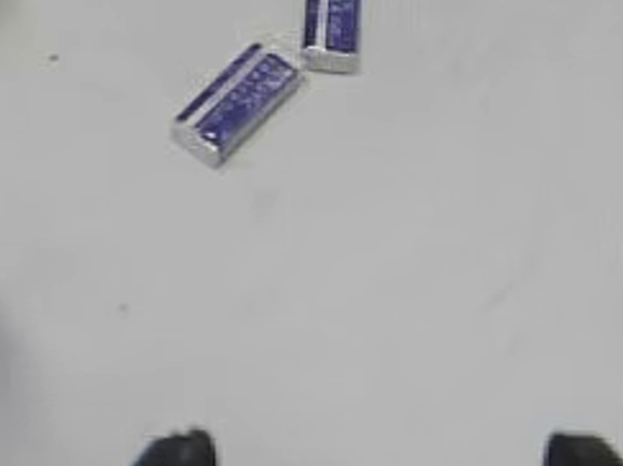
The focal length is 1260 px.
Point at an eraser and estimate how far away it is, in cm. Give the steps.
Location: (239, 101)
Edge pixels: (187, 151), (283, 55)
Apparent size = sqrt((283 - 187)^2 + (151 - 55)^2) = 136 px
Real size ≈ 4.8 cm
Distance = focal length * real size / apparent size = 1260 * 4.8 / 136 = 44.5 cm
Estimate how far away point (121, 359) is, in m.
0.381
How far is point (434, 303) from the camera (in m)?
0.402
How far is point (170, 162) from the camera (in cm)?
41.9
